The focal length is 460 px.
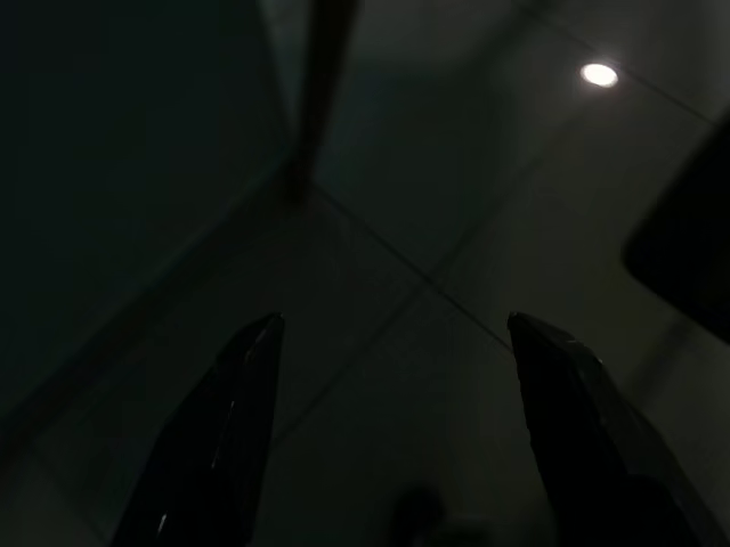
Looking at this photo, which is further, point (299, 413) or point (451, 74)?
point (451, 74)

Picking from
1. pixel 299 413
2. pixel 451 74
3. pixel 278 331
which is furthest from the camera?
pixel 451 74

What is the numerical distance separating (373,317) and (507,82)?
21.30 inches

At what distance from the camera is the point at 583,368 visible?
82 mm

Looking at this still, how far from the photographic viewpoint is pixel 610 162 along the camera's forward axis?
834mm

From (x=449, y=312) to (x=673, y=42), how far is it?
0.724 m

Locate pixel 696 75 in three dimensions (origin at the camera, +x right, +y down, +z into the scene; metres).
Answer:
(0.642, -0.383, 0.874)

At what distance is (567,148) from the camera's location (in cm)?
84.7

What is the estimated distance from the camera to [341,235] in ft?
2.678

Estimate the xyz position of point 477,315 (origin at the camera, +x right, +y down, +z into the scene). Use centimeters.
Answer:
(18.3, 6.9, 74.8)

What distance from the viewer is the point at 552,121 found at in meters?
0.865

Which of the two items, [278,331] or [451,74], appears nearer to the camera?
[278,331]

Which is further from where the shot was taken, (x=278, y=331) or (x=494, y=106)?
(x=494, y=106)

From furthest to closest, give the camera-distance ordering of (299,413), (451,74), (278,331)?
(451,74)
(299,413)
(278,331)

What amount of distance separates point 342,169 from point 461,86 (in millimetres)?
293

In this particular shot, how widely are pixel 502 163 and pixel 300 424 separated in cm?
58.1

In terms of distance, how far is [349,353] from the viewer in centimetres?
73.3

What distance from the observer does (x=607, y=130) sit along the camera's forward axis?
2.798 feet

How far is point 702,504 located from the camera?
61mm

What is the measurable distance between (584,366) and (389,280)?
695 mm

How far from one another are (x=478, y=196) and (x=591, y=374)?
78.1 centimetres

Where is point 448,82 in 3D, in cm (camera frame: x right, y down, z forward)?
(16.5, -37.9, 90.2)

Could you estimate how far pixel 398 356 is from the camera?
28.57 inches
